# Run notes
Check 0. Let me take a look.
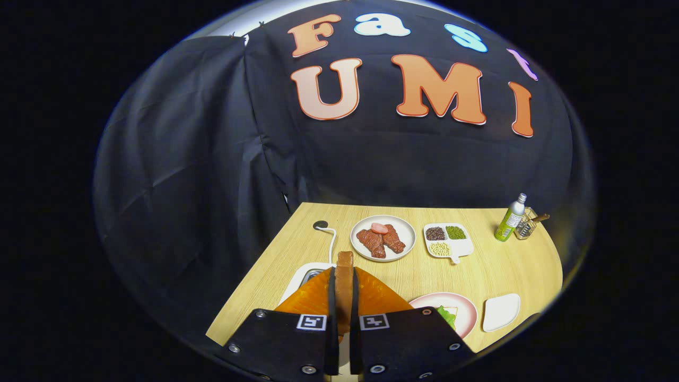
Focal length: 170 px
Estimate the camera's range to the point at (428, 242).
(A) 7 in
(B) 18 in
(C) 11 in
B
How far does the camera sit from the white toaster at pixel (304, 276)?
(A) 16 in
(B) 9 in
B
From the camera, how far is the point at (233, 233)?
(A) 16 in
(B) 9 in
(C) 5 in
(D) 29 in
D
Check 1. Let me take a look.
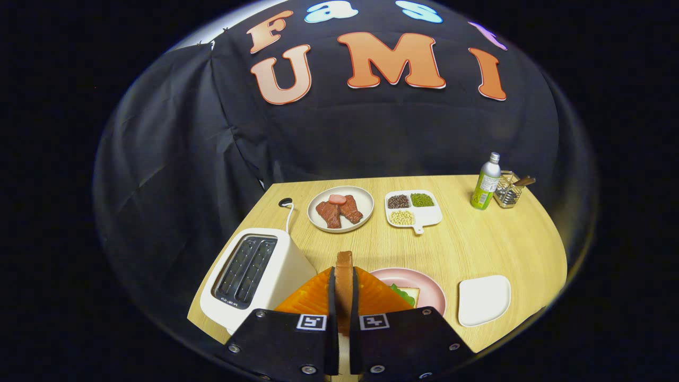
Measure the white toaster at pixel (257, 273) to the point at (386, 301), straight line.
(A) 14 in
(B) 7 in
B
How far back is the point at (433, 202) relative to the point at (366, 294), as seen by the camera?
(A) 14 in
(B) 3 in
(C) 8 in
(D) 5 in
A
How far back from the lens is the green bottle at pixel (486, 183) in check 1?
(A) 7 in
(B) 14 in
B
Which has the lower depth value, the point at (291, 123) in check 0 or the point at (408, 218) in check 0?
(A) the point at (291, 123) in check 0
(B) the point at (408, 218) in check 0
B
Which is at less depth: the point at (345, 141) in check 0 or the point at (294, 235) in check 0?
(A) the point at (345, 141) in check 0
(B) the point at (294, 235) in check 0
B
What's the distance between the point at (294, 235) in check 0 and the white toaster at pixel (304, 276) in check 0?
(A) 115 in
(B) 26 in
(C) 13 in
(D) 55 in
C
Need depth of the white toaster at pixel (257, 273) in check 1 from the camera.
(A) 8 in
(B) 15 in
A
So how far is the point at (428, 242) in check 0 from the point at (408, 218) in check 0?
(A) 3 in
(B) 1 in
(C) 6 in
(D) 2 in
C
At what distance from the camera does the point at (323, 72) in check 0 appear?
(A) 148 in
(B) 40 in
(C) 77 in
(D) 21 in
D
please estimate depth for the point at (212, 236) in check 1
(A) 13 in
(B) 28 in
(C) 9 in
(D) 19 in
B
